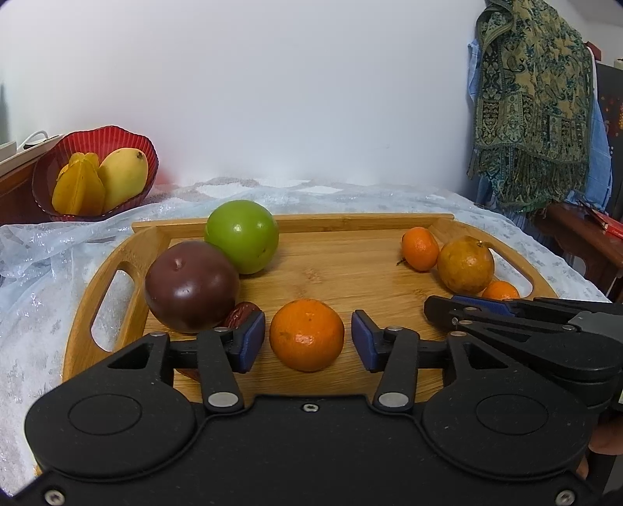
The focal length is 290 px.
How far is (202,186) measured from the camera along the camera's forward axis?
0.467 metres

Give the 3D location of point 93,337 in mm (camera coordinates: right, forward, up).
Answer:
(-137, 139, -58)

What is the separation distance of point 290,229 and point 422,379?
19.8 cm

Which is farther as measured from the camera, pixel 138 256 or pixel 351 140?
pixel 351 140

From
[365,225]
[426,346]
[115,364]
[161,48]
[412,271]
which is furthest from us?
[161,48]

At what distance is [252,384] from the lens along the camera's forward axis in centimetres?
14.8

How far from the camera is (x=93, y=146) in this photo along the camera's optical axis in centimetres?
38.1

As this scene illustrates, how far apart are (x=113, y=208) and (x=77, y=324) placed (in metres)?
0.258

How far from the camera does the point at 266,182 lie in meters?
0.555

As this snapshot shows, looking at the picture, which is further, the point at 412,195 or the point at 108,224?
the point at 412,195

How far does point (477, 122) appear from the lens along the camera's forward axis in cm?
57.6

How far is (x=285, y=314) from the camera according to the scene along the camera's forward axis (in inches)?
6.10

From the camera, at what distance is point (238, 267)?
0.701 ft

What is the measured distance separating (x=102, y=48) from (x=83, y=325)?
55.0 centimetres

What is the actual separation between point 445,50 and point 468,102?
0.150m

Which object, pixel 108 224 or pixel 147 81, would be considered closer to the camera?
pixel 108 224

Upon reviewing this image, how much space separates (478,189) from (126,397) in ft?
2.638

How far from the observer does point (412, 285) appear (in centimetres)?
24.0

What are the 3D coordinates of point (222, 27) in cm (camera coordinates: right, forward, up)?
(-16.1, 40.7, 40.1)

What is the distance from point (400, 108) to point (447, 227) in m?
0.373

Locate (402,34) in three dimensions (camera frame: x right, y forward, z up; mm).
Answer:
(198, 480, 451)

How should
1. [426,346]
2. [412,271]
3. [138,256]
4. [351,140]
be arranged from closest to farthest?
[426,346] < [138,256] < [412,271] < [351,140]

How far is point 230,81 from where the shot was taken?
468 mm
